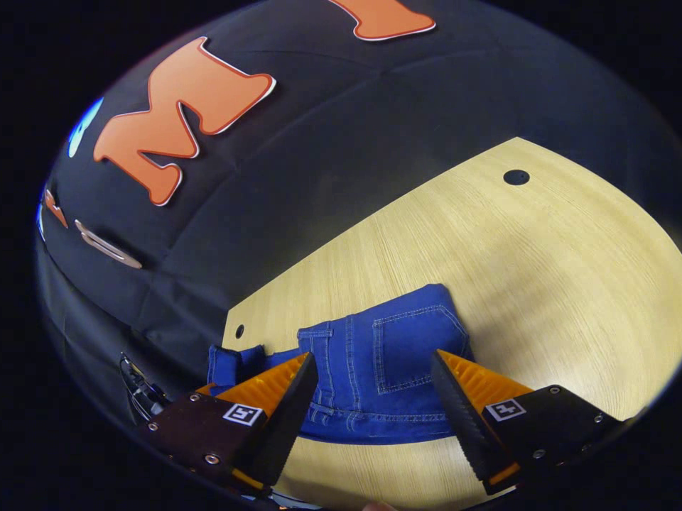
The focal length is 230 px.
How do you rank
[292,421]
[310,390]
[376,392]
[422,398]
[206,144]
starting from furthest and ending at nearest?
[206,144]
[376,392]
[422,398]
[310,390]
[292,421]

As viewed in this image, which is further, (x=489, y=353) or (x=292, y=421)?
(x=489, y=353)

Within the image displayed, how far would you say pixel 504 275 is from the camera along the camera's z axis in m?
0.238

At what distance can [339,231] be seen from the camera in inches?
21.43

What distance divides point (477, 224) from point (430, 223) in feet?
0.292

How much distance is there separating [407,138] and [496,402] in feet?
1.470

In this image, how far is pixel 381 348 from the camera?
9.32 inches

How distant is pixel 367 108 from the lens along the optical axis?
30.2cm

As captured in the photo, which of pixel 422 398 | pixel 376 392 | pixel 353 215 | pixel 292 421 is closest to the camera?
pixel 292 421

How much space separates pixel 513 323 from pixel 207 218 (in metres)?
0.567

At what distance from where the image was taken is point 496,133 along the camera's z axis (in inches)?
13.79

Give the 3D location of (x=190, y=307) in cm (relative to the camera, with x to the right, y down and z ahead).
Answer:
(-55.6, 20.6, 67.5)

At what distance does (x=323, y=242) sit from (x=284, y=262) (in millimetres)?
127

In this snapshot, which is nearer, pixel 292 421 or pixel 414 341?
pixel 292 421

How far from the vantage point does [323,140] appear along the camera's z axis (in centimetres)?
34.4

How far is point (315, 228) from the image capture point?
52.2 centimetres

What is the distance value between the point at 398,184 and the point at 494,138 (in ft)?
0.907

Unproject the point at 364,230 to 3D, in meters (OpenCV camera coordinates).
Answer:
(0.051, -0.064, 0.500)

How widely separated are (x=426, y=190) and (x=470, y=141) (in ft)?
0.559

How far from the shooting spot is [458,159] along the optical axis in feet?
1.349

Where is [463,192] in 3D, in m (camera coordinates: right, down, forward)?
(0.231, -0.140, 0.373)

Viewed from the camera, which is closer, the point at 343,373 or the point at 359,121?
the point at 343,373

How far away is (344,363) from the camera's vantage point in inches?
9.92
